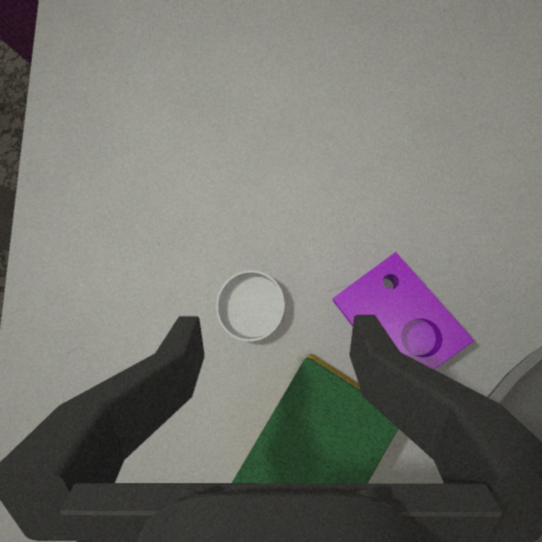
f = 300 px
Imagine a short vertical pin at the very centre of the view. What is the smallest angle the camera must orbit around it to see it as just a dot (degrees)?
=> 16
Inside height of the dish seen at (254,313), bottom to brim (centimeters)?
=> 1.3
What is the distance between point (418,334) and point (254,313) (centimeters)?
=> 11.5
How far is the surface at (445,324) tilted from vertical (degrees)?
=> 90
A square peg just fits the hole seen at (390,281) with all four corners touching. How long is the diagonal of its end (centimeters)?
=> 1.0
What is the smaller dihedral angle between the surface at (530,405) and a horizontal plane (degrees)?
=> 39
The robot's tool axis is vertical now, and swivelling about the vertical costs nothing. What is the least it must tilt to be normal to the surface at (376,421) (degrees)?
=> 0
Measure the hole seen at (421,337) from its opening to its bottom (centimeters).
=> 1.4
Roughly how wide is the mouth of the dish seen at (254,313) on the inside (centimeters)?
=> 4.8
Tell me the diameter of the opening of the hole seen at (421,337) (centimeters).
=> 2.4
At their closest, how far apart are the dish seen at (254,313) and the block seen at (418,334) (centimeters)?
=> 3.3
